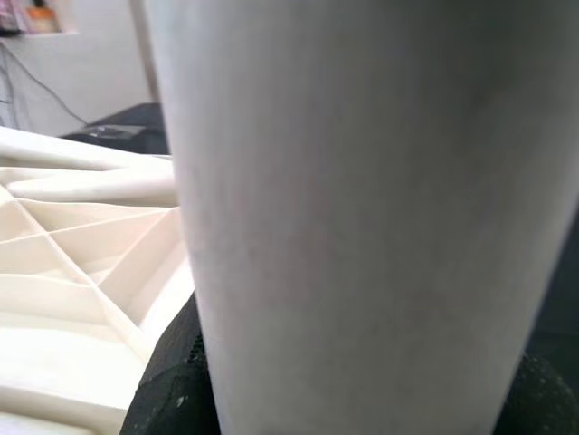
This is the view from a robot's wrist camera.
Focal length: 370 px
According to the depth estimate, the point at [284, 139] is 5.2 cm from the camera.
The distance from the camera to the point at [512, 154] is 5.0 cm.
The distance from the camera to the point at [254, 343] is 6.0 cm.
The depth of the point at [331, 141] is 5.0 cm.
